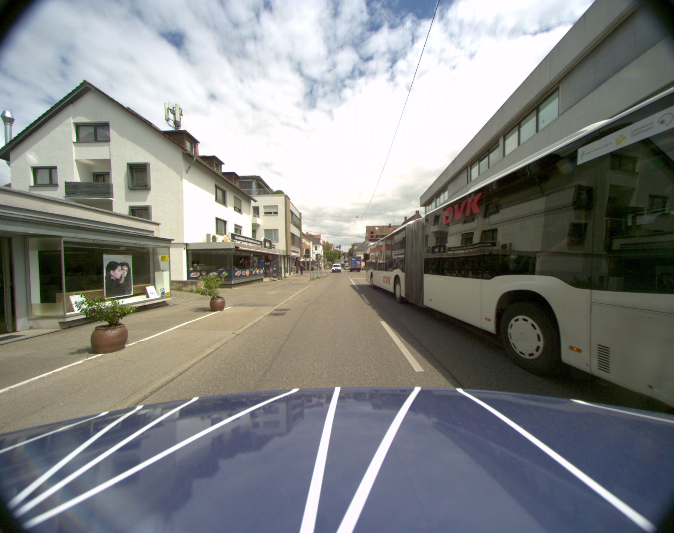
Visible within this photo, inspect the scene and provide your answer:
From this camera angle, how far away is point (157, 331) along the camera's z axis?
6.05 metres

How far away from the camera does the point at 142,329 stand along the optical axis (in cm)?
620

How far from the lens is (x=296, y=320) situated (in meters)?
7.39

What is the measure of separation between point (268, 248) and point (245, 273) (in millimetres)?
6118

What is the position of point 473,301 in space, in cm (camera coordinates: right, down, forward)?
(245, 58, 428)

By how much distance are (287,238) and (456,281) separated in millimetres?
28675

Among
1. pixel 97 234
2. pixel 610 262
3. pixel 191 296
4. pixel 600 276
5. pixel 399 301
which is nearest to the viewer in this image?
pixel 610 262

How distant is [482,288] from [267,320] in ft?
19.8

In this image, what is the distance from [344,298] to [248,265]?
58.4 feet

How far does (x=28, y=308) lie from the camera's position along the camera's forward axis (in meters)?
5.47

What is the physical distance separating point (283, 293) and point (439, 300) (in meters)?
10.4

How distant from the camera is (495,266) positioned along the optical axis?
4.88 m

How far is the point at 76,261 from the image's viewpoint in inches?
355

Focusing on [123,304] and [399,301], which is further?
[399,301]

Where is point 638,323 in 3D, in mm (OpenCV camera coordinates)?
(2543, 461, 2005)

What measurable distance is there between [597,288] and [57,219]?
10.5m

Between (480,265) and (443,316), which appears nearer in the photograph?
(443,316)

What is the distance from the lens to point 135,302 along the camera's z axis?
782cm

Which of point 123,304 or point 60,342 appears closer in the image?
point 60,342

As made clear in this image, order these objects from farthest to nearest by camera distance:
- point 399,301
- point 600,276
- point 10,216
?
1. point 399,301
2. point 10,216
3. point 600,276

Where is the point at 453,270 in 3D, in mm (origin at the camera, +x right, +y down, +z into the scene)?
(2705, 36, 5560)

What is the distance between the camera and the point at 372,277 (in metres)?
14.6

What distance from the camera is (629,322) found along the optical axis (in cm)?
206
